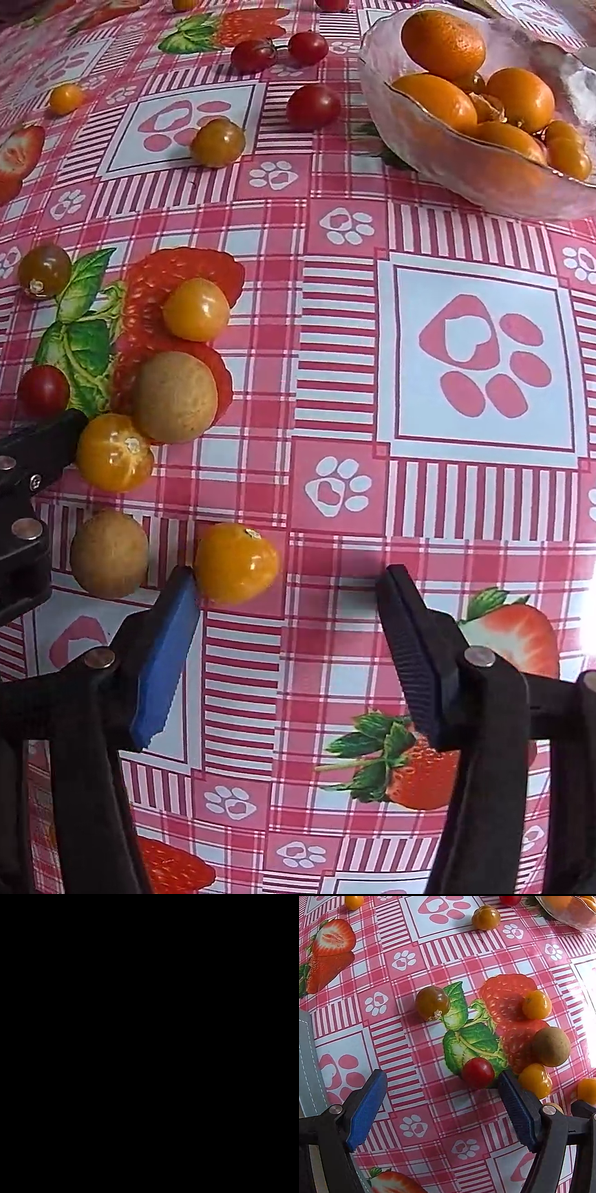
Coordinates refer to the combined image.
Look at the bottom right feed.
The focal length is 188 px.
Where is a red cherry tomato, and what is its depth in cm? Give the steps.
Position in the image: (478, 1072)
Opposite edges: (465, 1083), (490, 1063)
Apparent span = sqrt((490 - 465)^2 + (1083 - 1063)^2) = 32 px
Real span ≈ 1.9 cm
Distance from the camera = focal length * real span / apparent span = 188 * 1.9 / 32 = 11.2 cm
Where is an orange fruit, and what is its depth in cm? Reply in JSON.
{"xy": [535, 1079], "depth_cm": 10.0}
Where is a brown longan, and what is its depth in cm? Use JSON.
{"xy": [550, 1046], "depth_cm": 10.2}
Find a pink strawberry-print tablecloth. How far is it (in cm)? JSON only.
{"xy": [439, 955], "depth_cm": 14.2}
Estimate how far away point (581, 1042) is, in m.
0.122
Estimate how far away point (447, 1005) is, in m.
0.119
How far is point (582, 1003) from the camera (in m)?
0.128
